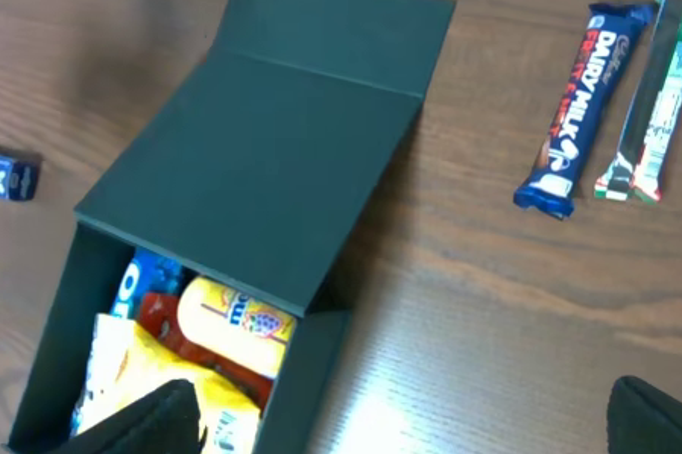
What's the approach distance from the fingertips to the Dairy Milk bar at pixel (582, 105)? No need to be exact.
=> 0.25 m
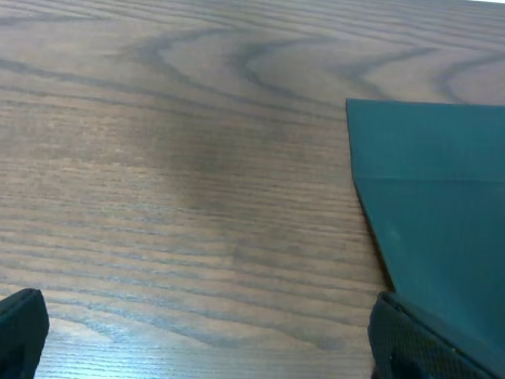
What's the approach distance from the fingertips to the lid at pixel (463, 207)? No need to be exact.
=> 0.19 m
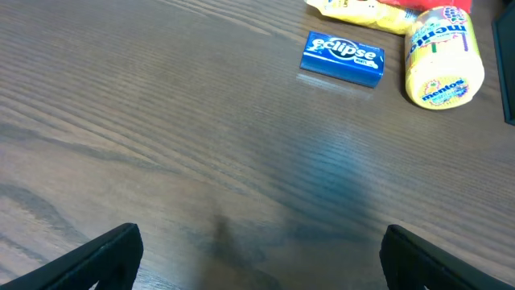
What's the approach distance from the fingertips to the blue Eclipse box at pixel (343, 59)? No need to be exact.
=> 0.18 m
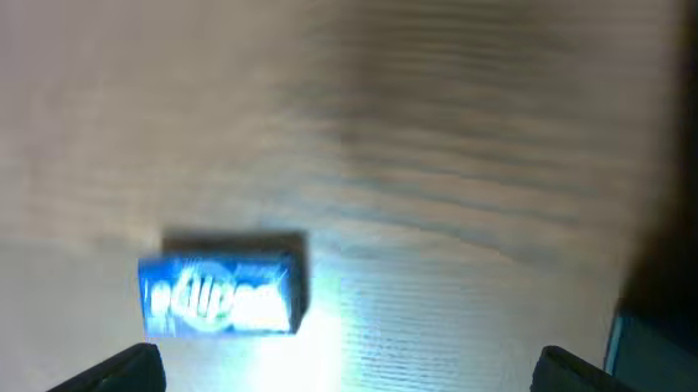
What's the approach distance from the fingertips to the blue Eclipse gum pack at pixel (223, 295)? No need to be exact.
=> 0.08 m
